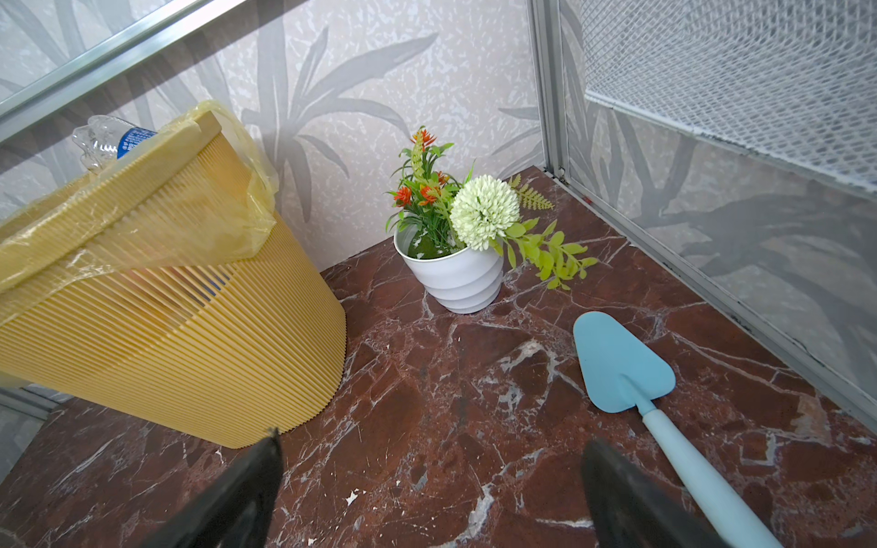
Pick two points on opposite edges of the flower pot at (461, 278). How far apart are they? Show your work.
Actual size ≈ 12.5 cm
Edges: (404, 261), (500, 288)
Size in the image = sqrt((500 - 404)^2 + (288 - 261)^2) = 100 px
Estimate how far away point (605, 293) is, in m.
0.35
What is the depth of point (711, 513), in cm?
19.9
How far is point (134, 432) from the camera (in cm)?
50.7
